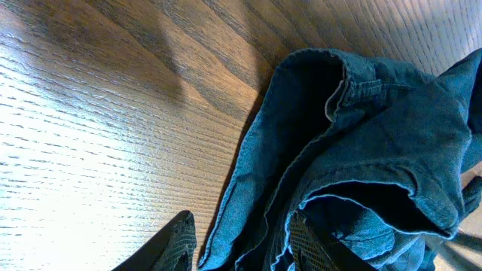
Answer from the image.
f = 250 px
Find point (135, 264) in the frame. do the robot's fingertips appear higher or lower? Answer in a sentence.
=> In the frame, the robot's fingertips appear higher than point (135, 264).
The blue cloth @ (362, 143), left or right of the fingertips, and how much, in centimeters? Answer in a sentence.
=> For the fingers to line up with the blue cloth @ (362, 143), the hand should shift 6.2 centimeters to the right.
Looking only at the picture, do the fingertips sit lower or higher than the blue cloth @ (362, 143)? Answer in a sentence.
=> In the picture, the fingertips appear lower than the blue cloth @ (362, 143).
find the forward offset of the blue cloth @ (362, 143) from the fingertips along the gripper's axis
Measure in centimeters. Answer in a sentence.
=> The along-axis distance from the fingertips to the blue cloth @ (362, 143) works out to 4.0 centimeters.
